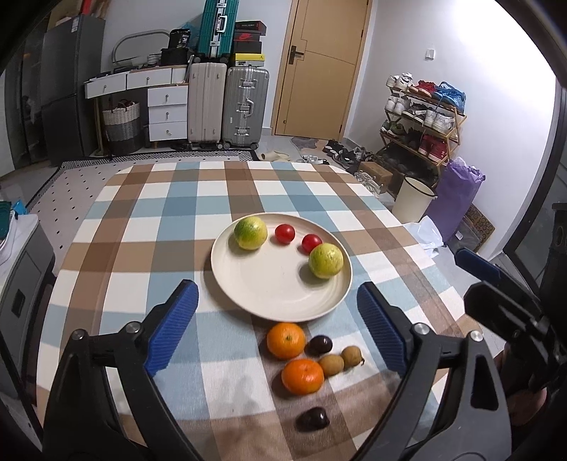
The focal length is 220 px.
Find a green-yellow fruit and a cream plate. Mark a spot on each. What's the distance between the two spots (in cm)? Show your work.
Green-yellow fruit: pixel (251, 231), depth ≈ 29.9 cm
Cream plate: pixel (272, 282), depth ≈ 28.7 cm
Offset in the image plane ≈ 7.5 cm
Depth offset = 29.9 − 28.7 = 1.2 cm
Distance = √(offset in the image plane² + depth offset²) = √(7.5² + 1.2²) = 7.6 cm
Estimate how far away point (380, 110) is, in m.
1.922
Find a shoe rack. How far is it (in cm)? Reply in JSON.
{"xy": [452, 138], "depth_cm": 108.7}
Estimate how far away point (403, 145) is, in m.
1.406
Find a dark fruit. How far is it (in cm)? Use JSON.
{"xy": [321, 344], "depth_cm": 20.6}
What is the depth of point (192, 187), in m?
0.448
